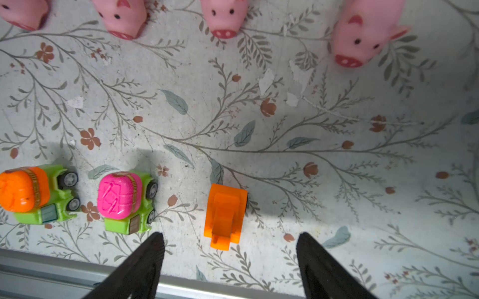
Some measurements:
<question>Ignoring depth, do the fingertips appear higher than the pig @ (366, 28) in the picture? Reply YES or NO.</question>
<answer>NO.</answer>
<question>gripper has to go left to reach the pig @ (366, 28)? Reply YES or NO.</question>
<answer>NO.</answer>
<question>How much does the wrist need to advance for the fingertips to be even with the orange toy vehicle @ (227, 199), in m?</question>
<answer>0.025 m.</answer>
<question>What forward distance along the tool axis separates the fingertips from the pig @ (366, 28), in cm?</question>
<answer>5.1 cm.</answer>
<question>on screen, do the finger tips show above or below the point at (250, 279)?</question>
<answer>Above.</answer>
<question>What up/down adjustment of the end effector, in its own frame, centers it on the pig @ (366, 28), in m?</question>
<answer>0.100 m up.</answer>
